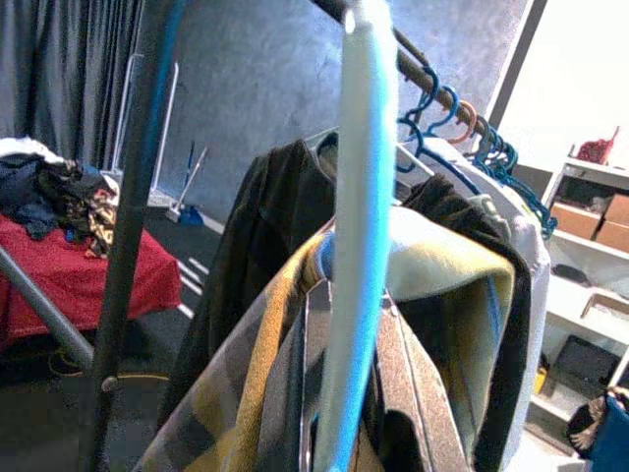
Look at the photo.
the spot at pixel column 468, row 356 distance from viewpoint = 128 mm
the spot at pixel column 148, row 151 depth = 313 mm
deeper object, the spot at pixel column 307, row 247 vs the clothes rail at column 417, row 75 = the clothes rail at column 417, row 75
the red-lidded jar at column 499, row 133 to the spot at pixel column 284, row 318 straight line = not in frame
